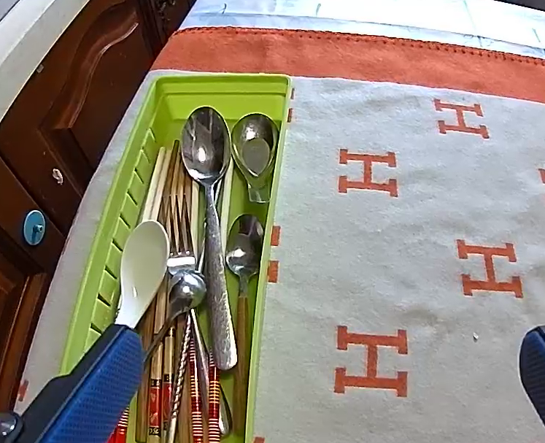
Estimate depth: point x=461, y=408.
Roughly 24.8 cm.
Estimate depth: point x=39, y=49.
Roughly 36.8 cm.
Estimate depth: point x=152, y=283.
Roughly 28.8 cm.
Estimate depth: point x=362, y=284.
Roughly 30.1 cm.
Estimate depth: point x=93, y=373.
Roughly 9.3 cm.
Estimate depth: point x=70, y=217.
Roughly 49.8 cm.
